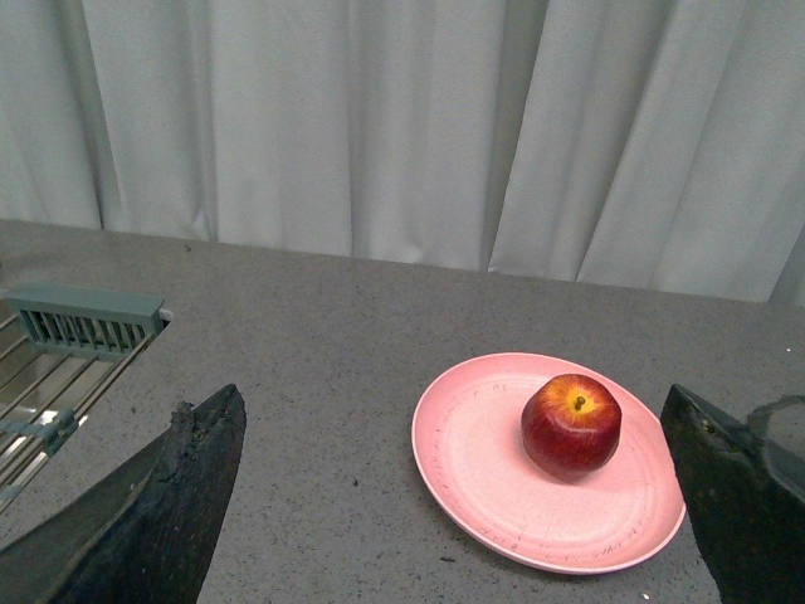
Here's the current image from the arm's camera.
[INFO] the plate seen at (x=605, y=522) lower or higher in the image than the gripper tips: lower
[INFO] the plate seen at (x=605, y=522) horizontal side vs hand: right
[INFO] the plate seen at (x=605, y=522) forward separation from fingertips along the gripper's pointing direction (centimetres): 17.5
